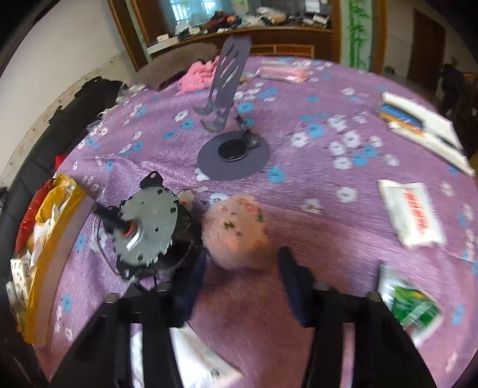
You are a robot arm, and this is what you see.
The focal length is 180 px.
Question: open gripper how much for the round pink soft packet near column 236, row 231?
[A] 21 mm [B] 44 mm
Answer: B

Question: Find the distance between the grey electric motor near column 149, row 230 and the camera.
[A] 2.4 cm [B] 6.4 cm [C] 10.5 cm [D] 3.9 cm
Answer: C

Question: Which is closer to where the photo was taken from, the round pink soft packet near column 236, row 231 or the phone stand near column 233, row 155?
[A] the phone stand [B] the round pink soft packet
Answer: B

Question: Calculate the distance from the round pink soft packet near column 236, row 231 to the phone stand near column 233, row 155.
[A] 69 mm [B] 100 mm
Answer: B

